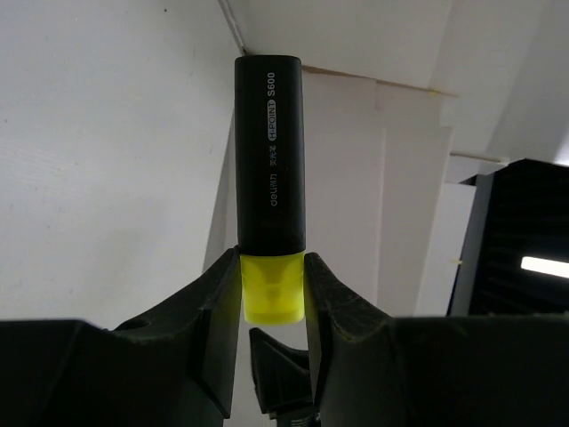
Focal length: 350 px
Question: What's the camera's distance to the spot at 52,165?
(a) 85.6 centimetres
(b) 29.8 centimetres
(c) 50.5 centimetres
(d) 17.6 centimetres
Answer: b

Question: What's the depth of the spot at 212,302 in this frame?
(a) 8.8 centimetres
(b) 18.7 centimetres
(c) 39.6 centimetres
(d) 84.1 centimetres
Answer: a

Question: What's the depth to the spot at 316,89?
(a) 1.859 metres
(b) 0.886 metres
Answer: b

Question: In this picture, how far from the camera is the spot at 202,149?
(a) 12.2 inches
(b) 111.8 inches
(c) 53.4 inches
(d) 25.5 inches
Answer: d

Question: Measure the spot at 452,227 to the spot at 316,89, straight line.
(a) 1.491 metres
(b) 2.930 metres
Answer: a

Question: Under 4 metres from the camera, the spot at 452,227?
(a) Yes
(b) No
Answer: a

